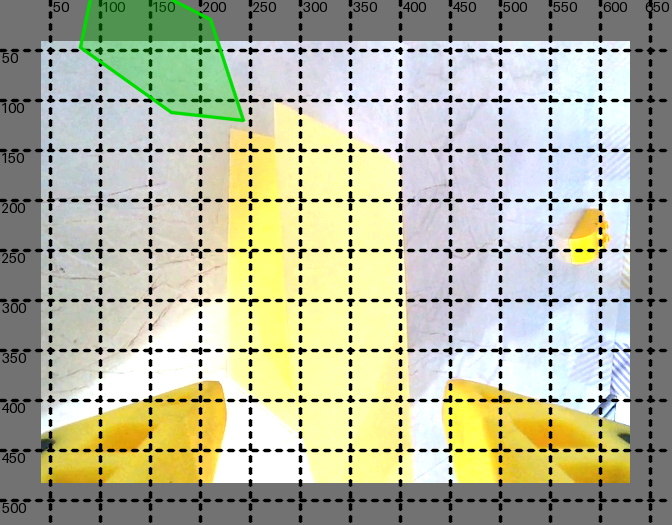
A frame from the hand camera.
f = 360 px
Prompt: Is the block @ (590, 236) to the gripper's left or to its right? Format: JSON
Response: {"result": "right"}

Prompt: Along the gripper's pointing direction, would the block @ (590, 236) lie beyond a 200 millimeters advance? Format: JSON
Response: {"result": true}

